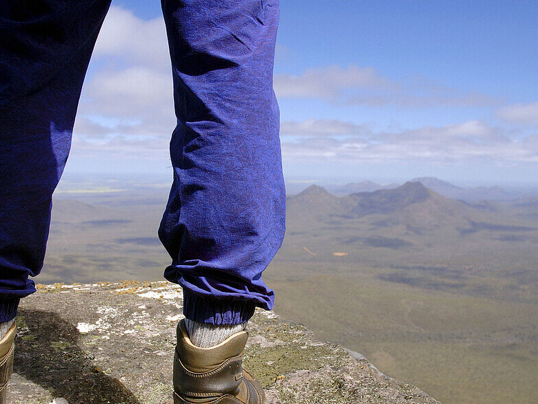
Along whichever side is longest, how long is the elasticated trouser cuff at pixel 216,309 in metres? Answer: 0.090 meters.
Compute the depth of the hiking boot at pixel 212,400 in camera coordinates. (Unit: metres) Answer: 0.882 meters.
